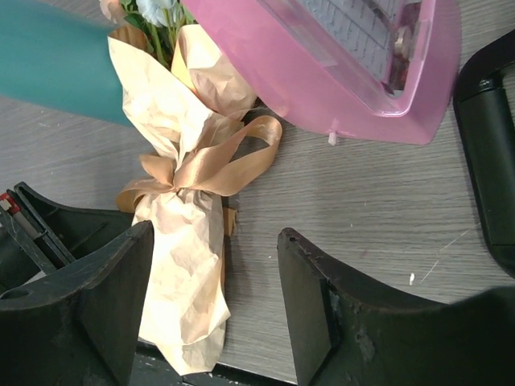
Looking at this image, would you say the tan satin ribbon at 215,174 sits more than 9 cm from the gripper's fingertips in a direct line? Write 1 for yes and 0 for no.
1

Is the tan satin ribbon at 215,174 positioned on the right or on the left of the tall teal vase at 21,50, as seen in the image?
right

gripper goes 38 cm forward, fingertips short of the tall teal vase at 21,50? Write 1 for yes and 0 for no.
0

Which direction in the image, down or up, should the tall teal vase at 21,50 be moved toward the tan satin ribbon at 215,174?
down

